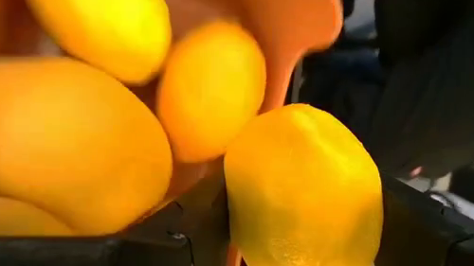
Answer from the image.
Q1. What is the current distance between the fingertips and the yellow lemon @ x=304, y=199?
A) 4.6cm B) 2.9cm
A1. B)

